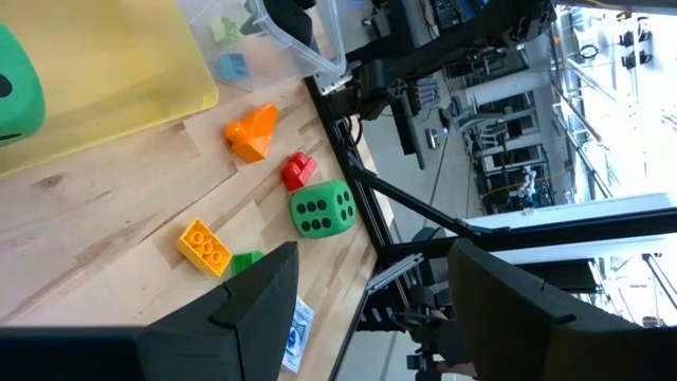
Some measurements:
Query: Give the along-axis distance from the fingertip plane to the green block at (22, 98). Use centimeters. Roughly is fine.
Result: About 12 centimeters.
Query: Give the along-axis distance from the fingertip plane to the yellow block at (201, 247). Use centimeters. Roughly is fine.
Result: About 23 centimeters.
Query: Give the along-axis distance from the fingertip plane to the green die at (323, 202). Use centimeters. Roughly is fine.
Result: About 39 centimeters.
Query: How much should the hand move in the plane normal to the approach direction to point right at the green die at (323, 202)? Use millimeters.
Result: To line the gripper up with the green die at (323, 202) in its own frame, it should move 39 millimeters to the left and 136 millimeters down.
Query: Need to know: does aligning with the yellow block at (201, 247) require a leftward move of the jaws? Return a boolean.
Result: true
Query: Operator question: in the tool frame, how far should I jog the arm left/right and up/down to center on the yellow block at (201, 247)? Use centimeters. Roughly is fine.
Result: Shift 16 centimeters to the left and 12 centimeters down.
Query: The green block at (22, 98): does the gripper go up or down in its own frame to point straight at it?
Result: In gripper coordinates, pointing straight at the green block at (22, 98) requires the gripper to move up.
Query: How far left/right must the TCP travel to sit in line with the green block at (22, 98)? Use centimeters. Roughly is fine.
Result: 20 centimeters to the left.
